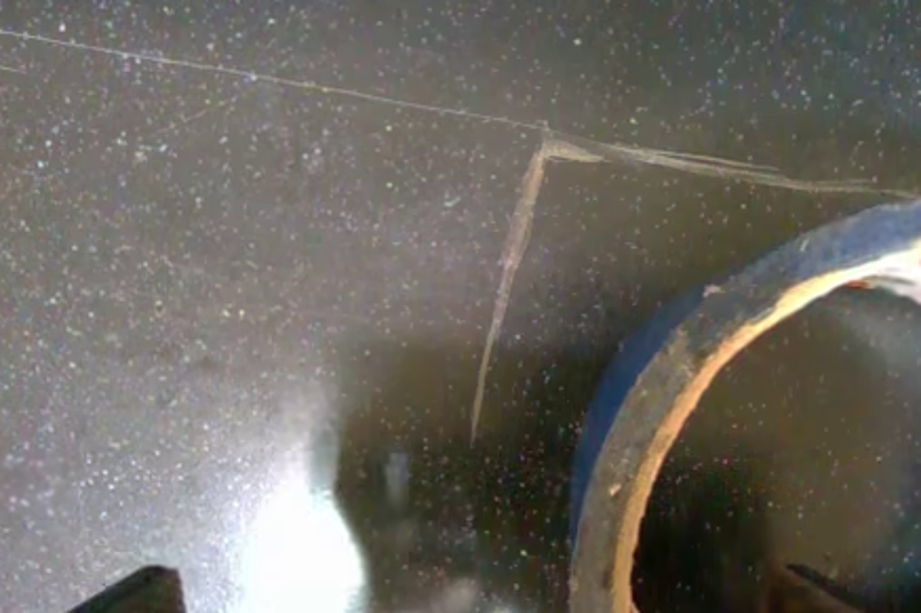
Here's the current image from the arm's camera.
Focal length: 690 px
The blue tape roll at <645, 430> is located 4.7 centimetres from the end effector's fingertips.
